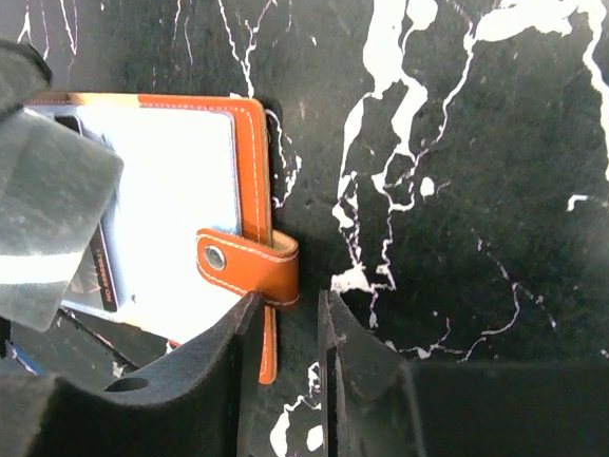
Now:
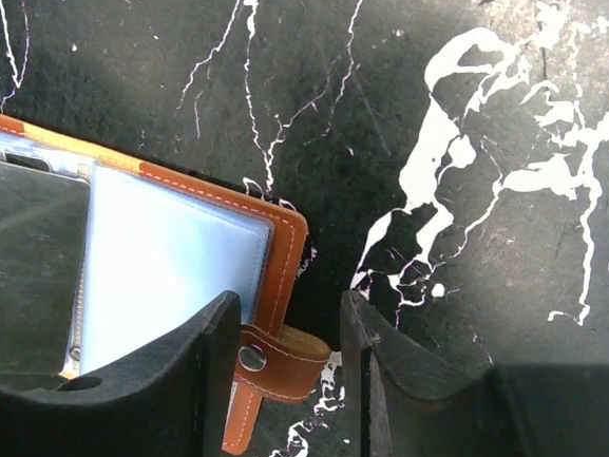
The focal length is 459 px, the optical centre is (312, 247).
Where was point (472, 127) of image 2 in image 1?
out of view
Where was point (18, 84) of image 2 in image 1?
[75, 52]
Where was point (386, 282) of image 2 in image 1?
[371, 184]
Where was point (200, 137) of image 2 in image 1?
[193, 62]
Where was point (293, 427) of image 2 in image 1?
[312, 369]
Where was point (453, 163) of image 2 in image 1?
[414, 25]
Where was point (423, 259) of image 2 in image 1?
[404, 150]
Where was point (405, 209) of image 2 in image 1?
[375, 93]
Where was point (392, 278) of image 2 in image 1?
[376, 178]
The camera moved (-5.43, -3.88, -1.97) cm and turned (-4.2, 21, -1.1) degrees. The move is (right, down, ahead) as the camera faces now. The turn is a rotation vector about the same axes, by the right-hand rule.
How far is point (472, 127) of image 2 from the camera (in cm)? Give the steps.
In image 1: out of view, so can't triangulate
Depth ~ 12.4 cm
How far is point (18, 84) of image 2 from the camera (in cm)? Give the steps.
In image 1: (75, 52)
Lens distortion: small
Without the rotation = (75, 52) rotated by (4.2, -21, 1.1) degrees = (-217, -74)
Disparity in x = -217 - 18 = -235 px
Pixels from centre = -217 - 312 = -529 px
Depth = (focal length * move right - pixels from centre * move ahead) / disparity = (459 * (-5.43) - (-529) * (-1.97)) / (-235) = (-2492.37 - 1042.13) / (-235) = -3534.5 / (-235) = 15.0 cm
